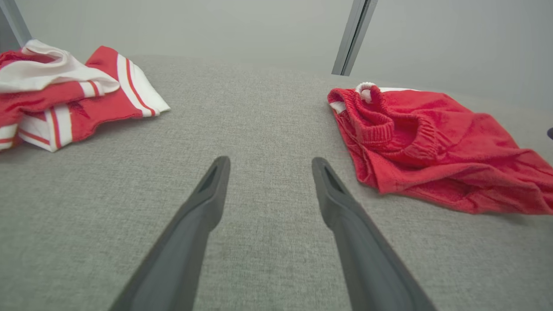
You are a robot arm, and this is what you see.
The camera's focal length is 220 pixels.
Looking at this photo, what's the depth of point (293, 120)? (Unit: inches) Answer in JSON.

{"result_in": 10}

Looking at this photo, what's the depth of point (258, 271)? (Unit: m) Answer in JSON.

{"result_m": 0.13}

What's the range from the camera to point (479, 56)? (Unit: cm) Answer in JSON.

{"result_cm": 62}

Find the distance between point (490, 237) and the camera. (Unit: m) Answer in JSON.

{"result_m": 0.16}

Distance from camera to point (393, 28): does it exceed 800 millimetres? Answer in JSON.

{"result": false}

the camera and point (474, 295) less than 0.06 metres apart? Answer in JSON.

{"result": false}

